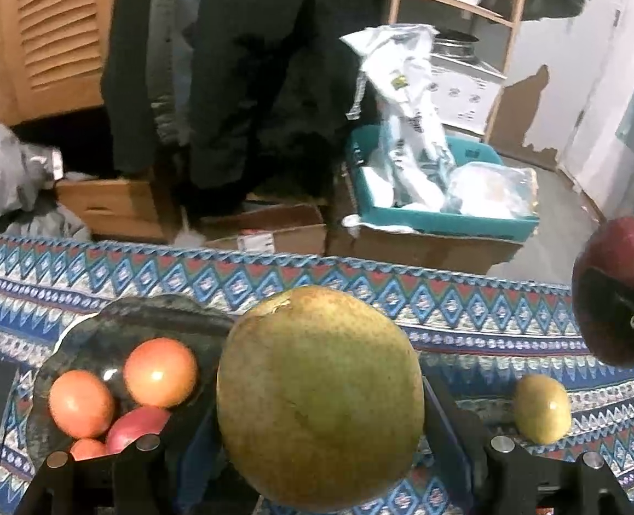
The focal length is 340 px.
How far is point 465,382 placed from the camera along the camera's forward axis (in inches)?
12.21

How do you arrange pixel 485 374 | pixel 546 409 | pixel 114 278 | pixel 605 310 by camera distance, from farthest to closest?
pixel 114 278
pixel 485 374
pixel 546 409
pixel 605 310

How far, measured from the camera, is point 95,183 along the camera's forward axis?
0.714 meters

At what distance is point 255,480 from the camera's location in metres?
0.078

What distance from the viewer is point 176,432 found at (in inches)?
2.89

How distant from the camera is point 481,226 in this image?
53.5 cm

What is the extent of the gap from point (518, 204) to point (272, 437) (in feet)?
2.076

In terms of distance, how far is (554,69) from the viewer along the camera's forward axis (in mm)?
1181

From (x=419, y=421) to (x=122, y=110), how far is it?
0.650 meters

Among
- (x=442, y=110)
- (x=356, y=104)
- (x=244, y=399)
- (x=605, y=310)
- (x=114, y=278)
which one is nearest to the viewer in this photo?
(x=244, y=399)

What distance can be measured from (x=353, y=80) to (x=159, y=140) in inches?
14.26

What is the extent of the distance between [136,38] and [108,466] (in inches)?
23.88

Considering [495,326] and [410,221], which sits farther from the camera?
[410,221]

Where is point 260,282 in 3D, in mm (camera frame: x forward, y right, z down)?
(361, -61, 26)

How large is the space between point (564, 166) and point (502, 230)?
156.6 centimetres

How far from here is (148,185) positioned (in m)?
0.719

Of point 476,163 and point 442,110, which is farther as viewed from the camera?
point 442,110

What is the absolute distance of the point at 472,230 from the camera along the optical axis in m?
0.542

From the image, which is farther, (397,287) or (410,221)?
(410,221)

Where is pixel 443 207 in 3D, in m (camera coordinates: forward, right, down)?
(0.575, 0.228, -0.094)

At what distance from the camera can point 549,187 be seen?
144.3cm

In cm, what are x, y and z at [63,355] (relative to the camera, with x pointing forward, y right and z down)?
(24.9, -24.9, 8.9)

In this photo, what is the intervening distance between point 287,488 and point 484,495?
0.169 feet
